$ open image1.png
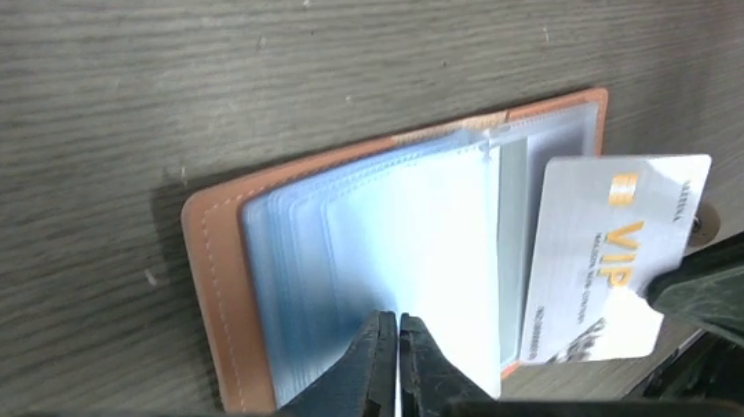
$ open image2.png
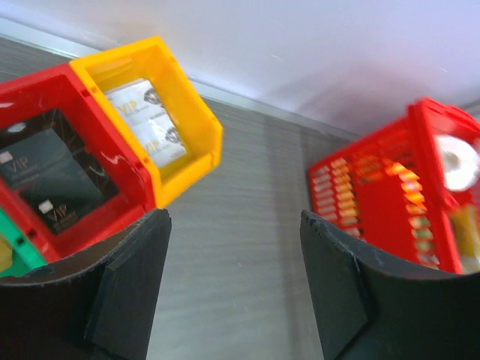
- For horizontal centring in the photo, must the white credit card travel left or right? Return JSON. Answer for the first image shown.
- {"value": "left"}
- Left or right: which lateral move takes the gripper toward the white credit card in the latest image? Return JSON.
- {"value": "left"}
